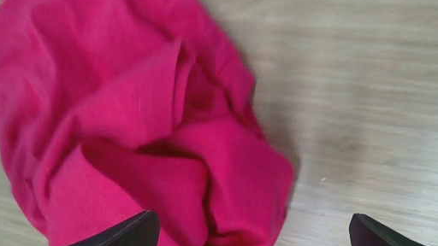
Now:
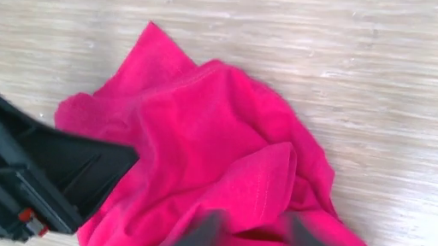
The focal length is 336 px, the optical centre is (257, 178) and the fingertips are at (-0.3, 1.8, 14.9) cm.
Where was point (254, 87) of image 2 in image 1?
out of view
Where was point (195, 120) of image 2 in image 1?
[93, 24]
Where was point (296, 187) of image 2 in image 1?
[202, 95]
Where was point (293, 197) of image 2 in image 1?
[201, 106]
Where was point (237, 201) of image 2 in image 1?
[117, 109]
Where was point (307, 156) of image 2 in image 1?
[216, 59]
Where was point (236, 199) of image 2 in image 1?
[116, 107]
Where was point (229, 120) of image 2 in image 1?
[127, 21]
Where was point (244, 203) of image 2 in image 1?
[125, 112]
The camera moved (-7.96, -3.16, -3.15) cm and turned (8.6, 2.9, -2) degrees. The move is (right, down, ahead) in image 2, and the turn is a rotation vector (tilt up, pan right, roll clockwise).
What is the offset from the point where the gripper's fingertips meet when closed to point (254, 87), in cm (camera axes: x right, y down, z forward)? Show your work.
Match in image 1: out of view, so can't triangulate
Depth by eye ≈ 28.9 cm
Right of the camera = (x - centre x) × depth / focal length = (254 - 257) × 28.9 / 336 = -0.3 cm
Down from the camera = (y - centre y) × depth / focal length = (87 - 178) × 28.9 / 336 = -7.8 cm
From the fingertips = (right, down, depth) - fingertips = (-0.3, -7.8, 28.9) - (-0.3, 1.8, 14.9) = (0.0, -9.6, 14.0) cm
Would closing now pinch that exact spot? no
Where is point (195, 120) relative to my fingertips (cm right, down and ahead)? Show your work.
Match in image 1: (93, 24)
Lens distortion: small
Without the rotation = (93, 24) rotated by (-8.6, -2.9, 2) degrees = (86, 73)
Parallax in x = 86 - 195 = -109 px
Pixels from centre = 86 - 257 = -171 px
Depth = (focal length × move right - pixels from centre × move ahead) / parallax = (336 × (-7.96) - (-171) × (-3.15)) / (-109) = (-2674.56 - 538.65) / (-109) = -3213.21 / (-109) = 29.5 cm
Right of the camera = (x - centre x) × depth / focal length = (195 - 257) × 29.5 / 336 = -5.4 cm
Down from the camera = (y - centre y) × depth / focal length = (120 - 178) × 29.5 / 336 = -5.1 cm
From the fingertips = (right, down, depth) - fingertips = (-5.4, -5.1, 29.5) - (-0.3, 1.8, 14.9) = (-5.1, -6.9, 14.6) cm
Would closing now pinch that exact spot? no
